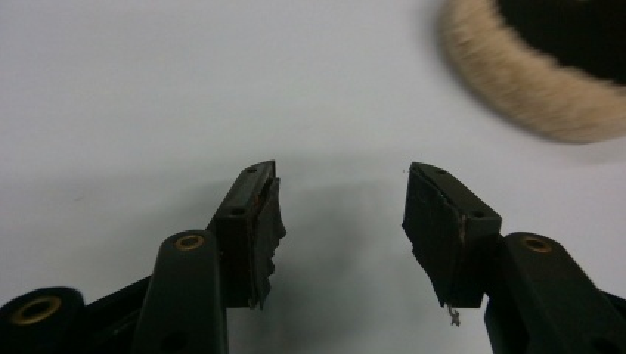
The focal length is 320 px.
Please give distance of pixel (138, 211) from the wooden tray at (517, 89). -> 18.6 cm
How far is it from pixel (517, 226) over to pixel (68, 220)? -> 18.1 cm
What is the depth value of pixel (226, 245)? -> 7.4 cm
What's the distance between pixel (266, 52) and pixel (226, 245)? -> 12.1 cm
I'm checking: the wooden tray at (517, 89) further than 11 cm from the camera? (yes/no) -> Yes
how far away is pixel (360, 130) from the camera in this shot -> 15.3 cm
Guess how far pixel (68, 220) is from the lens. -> 10.7 cm
